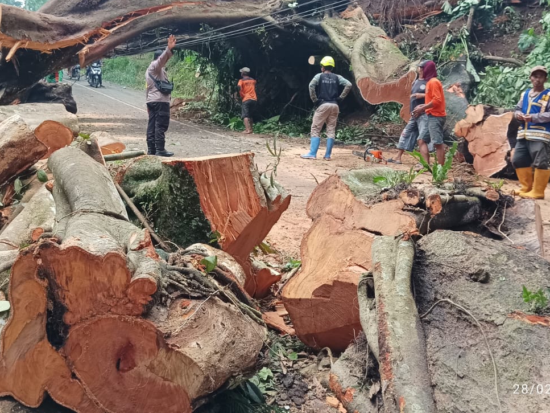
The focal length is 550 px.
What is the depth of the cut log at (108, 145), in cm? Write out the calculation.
Edge pixels: (90, 134), (125, 148)
Physical span: about 41.2 cm
Apparent span = sqrt((125 - 90)^2 + (148 - 134)^2) = 38 px
Distance = focal length * physical span / apparent span = 550 * 41.2 / 38 = 596.3 cm
